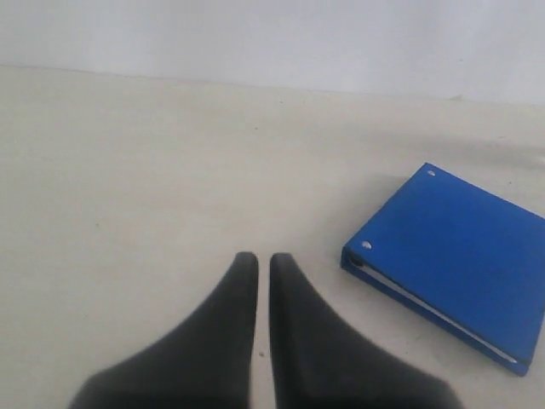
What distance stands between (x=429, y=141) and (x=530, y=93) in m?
0.268

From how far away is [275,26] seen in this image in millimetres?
631

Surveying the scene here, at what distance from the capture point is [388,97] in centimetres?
70.4

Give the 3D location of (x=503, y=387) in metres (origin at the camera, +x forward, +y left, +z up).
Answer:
(0.298, -0.164, -0.142)

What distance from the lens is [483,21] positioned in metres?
0.635

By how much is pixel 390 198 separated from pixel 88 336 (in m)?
0.327

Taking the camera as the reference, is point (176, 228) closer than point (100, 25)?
Yes

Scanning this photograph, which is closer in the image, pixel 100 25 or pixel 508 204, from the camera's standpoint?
pixel 508 204

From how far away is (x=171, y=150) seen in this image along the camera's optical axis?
20.06 inches

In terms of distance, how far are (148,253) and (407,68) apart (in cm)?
51.4

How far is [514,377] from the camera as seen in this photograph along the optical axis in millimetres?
305

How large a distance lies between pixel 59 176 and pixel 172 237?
15.6 centimetres

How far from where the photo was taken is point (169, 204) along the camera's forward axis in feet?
1.401

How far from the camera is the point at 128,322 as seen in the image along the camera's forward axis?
1.030 ft

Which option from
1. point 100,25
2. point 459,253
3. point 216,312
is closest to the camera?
point 216,312

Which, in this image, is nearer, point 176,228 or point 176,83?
point 176,228

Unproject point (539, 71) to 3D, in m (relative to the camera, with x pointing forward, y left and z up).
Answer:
(0.688, -0.437, 0.186)

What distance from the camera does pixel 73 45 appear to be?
2.105 feet

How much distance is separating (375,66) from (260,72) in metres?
0.185

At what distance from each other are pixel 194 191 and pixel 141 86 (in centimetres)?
28.2

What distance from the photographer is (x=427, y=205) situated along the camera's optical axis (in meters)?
0.432

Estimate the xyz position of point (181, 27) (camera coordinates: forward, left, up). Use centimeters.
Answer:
(62.8, 13.3, 23.5)

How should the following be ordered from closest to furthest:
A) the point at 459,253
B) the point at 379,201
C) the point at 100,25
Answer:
the point at 459,253
the point at 379,201
the point at 100,25
